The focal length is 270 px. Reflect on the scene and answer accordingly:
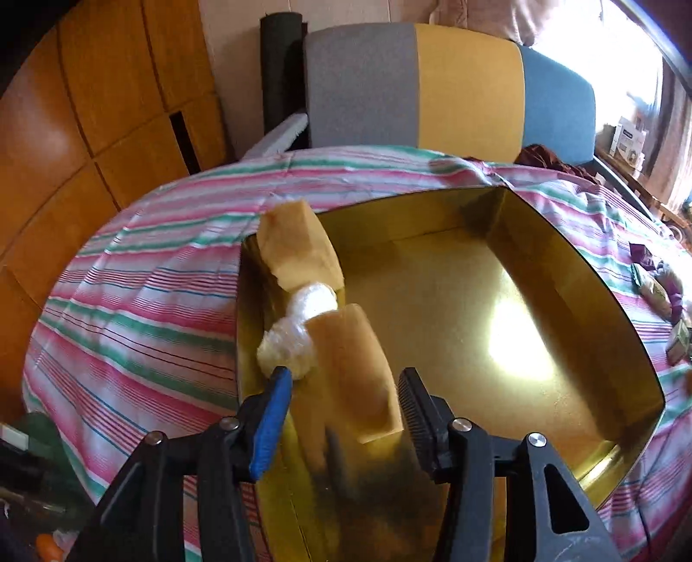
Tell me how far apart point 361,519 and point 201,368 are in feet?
0.556

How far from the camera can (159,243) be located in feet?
1.067

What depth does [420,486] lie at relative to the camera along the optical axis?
13.1 centimetres

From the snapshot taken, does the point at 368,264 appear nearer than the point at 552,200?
Yes

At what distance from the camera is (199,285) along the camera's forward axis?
25.6cm

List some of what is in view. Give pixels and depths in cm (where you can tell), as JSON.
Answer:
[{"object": "sponge", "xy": [355, 371], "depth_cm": 12.9}, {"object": "gold tray", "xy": [606, 302]}]

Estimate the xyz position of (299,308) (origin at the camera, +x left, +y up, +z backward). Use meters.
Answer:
(0.030, -0.004, -0.175)

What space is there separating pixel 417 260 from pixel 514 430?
0.172m

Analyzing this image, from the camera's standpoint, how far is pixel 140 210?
420mm

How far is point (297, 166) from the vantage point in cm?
38.5

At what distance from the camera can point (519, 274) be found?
22.2cm

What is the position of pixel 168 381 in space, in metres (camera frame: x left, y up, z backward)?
(0.156, -0.071, -0.190)

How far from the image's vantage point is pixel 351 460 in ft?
0.482

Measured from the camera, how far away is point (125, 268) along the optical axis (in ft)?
1.000

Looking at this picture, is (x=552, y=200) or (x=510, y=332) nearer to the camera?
(x=510, y=332)

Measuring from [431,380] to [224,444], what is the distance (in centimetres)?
14.7

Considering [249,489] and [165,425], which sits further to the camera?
[165,425]

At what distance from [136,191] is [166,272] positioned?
643 millimetres
